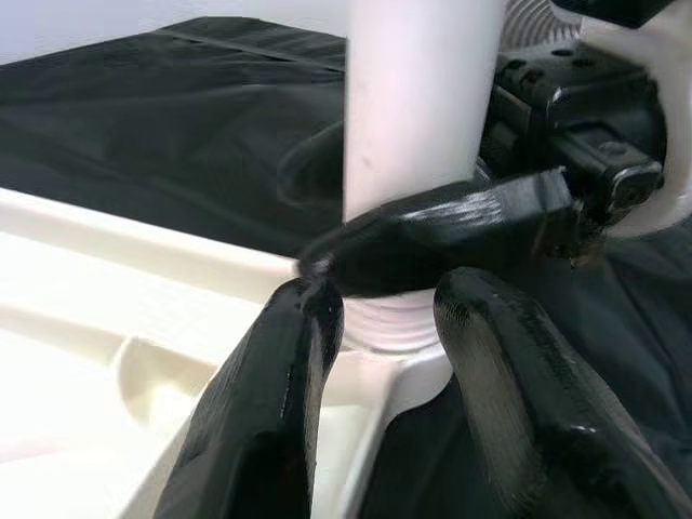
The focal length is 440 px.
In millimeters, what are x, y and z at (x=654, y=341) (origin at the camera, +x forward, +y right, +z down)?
(210, 148, 39)

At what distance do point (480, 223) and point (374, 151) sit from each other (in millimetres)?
32

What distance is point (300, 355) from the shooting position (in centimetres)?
6.7

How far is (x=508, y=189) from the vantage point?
104mm

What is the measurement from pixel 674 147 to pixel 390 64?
80 mm

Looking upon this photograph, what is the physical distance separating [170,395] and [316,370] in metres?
0.12

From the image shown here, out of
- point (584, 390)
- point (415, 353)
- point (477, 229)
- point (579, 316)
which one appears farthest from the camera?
point (579, 316)

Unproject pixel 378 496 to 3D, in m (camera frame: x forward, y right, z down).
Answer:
(0.152, 0.011, 0.082)

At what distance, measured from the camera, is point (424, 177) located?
4.33 inches

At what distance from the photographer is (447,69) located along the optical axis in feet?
0.33

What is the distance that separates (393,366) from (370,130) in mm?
80

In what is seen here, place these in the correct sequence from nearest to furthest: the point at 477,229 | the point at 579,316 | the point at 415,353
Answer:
the point at 477,229
the point at 415,353
the point at 579,316

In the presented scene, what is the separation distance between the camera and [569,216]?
105mm

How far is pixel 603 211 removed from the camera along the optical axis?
0.343 feet

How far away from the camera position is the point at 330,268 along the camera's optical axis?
11.1cm

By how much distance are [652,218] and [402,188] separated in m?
0.08

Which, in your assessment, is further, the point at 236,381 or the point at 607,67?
the point at 607,67

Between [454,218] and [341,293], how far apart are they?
0.03 m

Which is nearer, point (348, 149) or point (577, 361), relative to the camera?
point (577, 361)

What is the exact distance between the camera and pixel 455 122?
0.11 meters

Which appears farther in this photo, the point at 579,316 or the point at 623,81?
the point at 579,316

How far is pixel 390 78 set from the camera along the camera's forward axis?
0.10 m

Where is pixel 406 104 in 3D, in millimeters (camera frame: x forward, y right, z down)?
(103, 14, -37)
